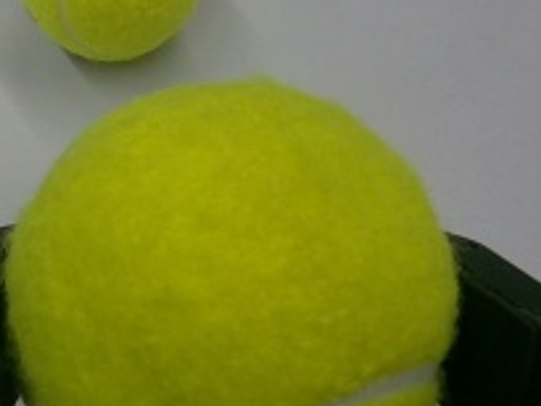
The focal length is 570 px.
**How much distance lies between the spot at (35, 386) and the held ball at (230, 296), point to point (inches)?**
The distance is about 1.2 in.

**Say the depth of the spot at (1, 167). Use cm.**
Looks like 19.0 cm.

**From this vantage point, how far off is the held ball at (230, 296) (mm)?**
Close to 67 mm.

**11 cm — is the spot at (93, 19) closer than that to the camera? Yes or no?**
no

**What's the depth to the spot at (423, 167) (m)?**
About 0.226 m.

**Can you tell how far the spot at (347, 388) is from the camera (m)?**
It's roughly 0.070 m from the lens.

